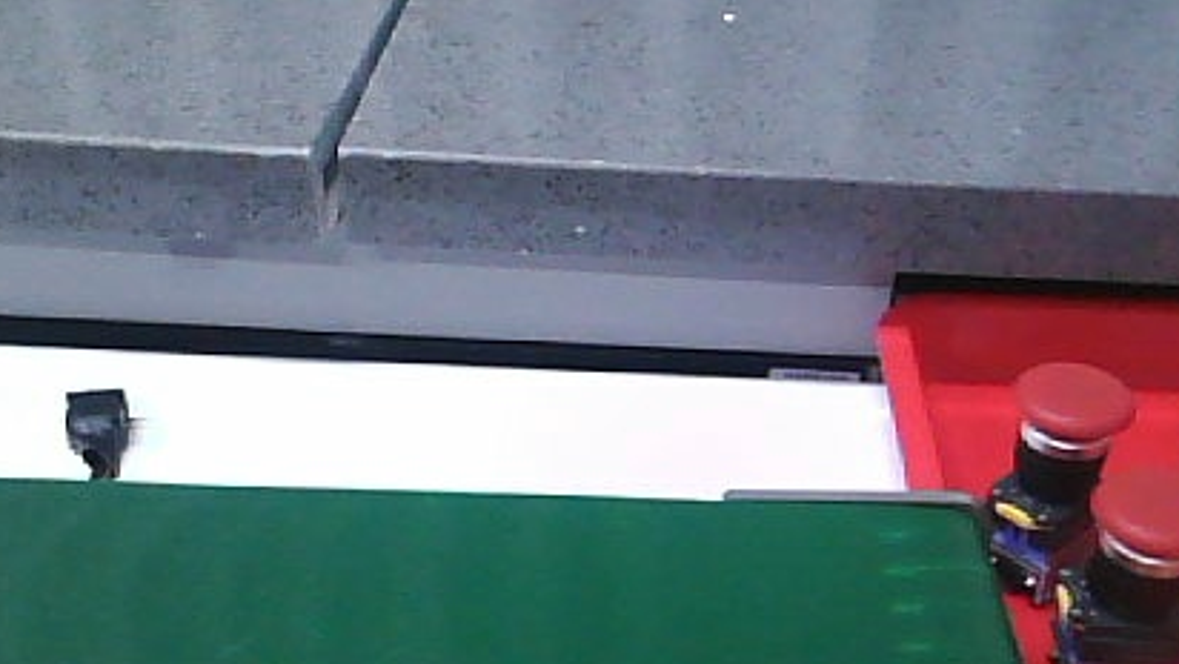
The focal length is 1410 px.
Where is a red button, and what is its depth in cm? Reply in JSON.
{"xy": [1077, 402], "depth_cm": 44.6}
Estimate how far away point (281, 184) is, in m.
0.529
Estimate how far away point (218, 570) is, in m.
0.380
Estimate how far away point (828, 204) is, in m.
0.534
